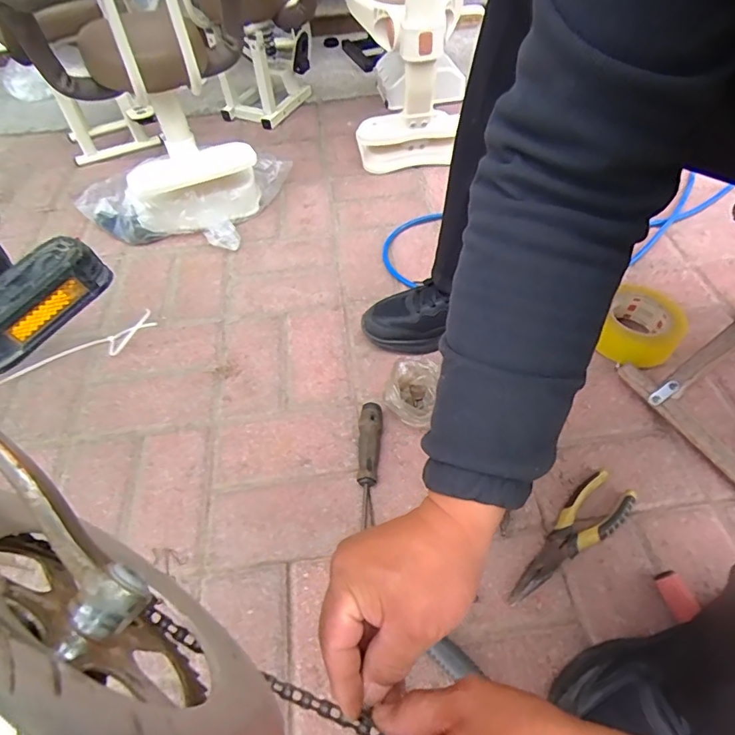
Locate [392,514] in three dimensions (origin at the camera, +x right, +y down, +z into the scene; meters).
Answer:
(0.030, 0.177, 0.550)

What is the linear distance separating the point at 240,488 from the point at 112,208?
64.6 centimetres

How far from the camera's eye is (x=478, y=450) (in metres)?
0.282

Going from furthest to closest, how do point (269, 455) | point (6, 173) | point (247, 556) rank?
point (6, 173)
point (269, 455)
point (247, 556)

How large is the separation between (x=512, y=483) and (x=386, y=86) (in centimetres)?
109.0

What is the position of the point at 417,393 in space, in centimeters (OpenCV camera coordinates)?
(7.0, 3.5, 63.3)

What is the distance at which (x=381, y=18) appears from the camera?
786mm

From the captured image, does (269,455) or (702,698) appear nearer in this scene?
(702,698)

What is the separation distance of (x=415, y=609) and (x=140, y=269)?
79.9 cm

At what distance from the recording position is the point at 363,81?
124.7 cm

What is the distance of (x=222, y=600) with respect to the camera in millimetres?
499

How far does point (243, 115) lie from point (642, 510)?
118.7 centimetres

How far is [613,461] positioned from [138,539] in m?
0.589

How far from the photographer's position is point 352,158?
104.4 cm

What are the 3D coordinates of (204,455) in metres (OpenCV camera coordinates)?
(-0.217, 0.117, 0.611)

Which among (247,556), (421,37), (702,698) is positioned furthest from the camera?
(421,37)

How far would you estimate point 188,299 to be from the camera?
2.576 ft

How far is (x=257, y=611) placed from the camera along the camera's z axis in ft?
1.608

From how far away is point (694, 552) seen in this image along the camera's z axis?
509mm

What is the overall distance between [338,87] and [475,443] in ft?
4.114

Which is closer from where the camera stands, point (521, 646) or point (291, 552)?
point (521, 646)

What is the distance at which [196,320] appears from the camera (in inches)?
29.74

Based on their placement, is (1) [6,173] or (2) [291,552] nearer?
(2) [291,552]
